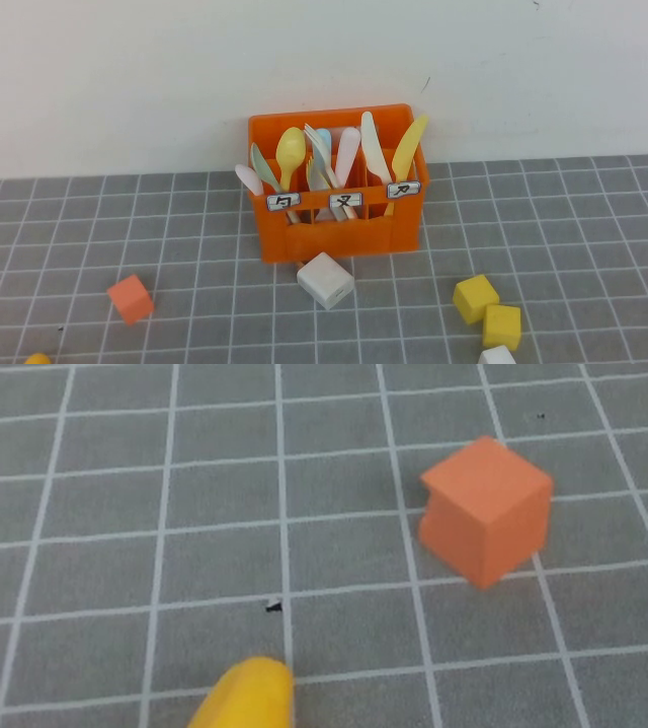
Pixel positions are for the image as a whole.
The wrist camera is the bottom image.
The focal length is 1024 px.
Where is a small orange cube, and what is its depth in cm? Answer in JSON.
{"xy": [485, 509], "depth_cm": 38.0}
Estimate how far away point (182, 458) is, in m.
0.46
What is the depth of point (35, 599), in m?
0.40
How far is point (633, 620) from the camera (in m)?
0.39
